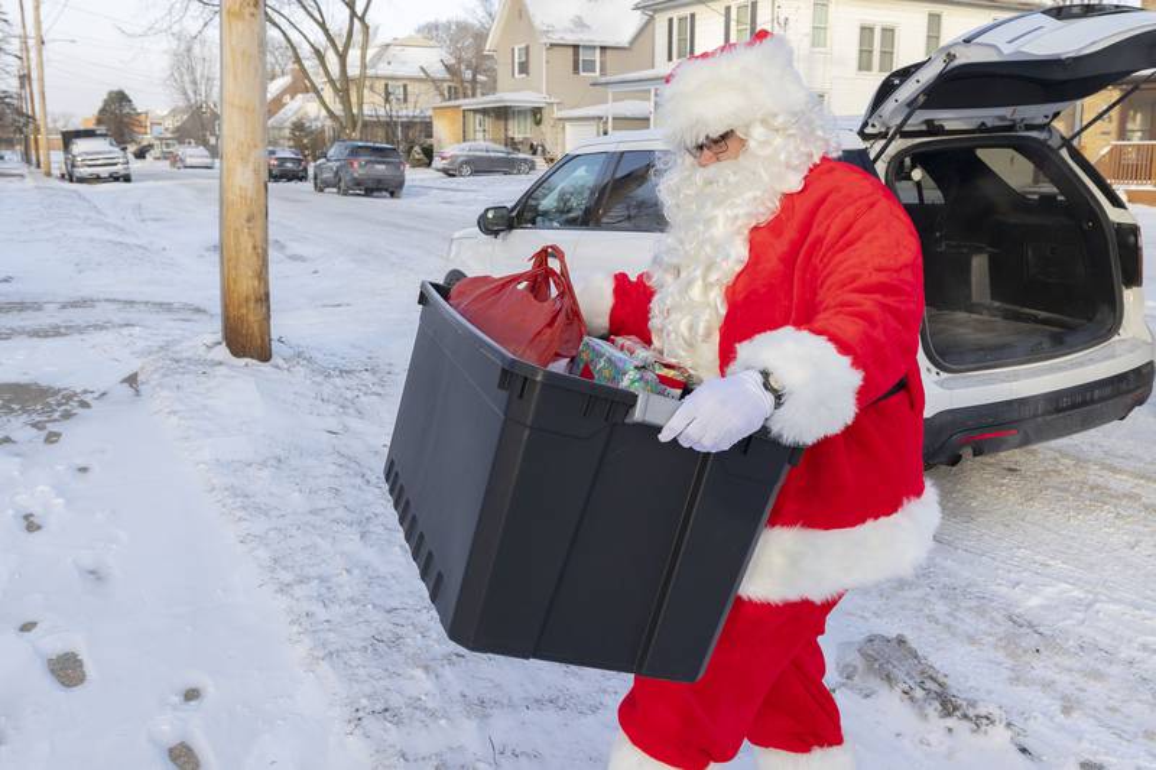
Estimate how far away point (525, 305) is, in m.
2.070
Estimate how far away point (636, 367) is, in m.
2.010
